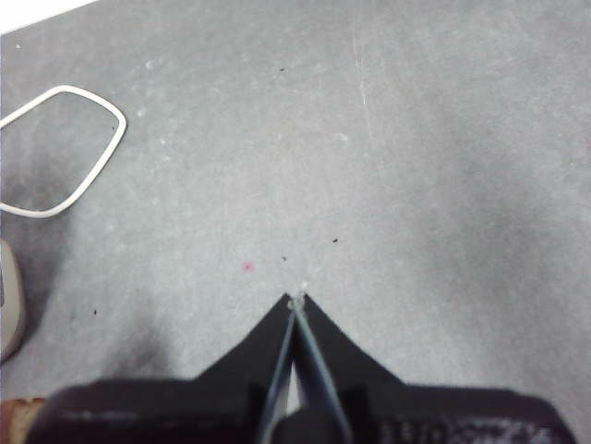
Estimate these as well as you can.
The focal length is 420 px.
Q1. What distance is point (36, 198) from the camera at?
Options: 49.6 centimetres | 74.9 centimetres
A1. 49.6 centimetres

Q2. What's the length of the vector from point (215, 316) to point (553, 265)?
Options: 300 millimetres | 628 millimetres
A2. 300 millimetres

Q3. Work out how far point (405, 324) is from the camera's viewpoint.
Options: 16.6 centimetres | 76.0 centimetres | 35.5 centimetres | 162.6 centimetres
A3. 35.5 centimetres

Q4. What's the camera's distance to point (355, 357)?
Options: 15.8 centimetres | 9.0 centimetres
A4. 9.0 centimetres

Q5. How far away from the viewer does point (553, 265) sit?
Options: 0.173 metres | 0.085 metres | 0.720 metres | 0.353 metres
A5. 0.353 metres

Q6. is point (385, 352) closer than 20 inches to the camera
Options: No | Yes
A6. Yes

